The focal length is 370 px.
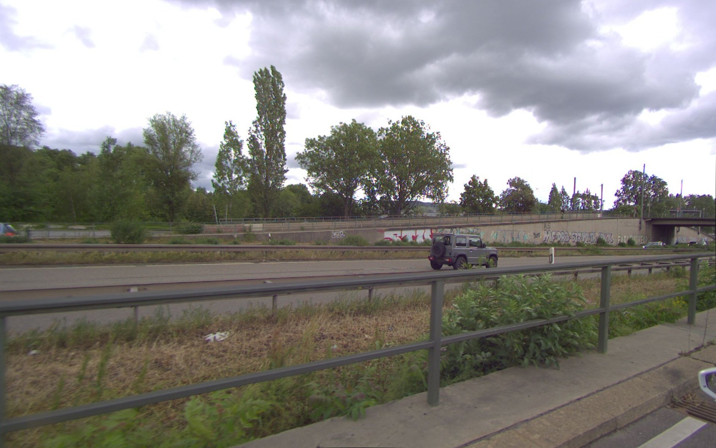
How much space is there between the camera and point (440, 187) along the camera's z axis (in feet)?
172

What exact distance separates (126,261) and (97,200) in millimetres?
29727

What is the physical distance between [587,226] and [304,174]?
180 ft

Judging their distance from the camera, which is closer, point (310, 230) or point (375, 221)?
point (310, 230)

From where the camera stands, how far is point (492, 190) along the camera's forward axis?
218ft

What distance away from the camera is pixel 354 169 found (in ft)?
152

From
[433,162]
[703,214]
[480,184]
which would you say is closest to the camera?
[433,162]

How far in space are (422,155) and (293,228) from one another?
2292cm

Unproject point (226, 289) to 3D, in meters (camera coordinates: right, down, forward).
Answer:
(-2.08, 0.93, 5.70)

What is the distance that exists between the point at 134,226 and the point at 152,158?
28327 mm

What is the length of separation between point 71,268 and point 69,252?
2962 millimetres

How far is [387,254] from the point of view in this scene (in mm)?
22062

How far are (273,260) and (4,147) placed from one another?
31686 millimetres

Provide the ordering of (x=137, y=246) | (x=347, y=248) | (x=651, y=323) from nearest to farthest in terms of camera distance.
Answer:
(x=651, y=323)
(x=137, y=246)
(x=347, y=248)

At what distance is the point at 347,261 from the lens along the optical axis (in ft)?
59.0

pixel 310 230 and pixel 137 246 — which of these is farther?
pixel 310 230

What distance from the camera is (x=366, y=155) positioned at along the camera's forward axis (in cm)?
4883

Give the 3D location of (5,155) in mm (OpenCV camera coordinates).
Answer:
(-31832, -6098, 32851)

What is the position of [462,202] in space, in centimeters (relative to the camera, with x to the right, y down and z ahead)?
(1850, -422, 6703)

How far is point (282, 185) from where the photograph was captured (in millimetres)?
48201

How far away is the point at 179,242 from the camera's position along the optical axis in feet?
53.4

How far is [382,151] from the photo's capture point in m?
56.6

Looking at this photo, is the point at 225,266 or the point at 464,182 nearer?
the point at 225,266
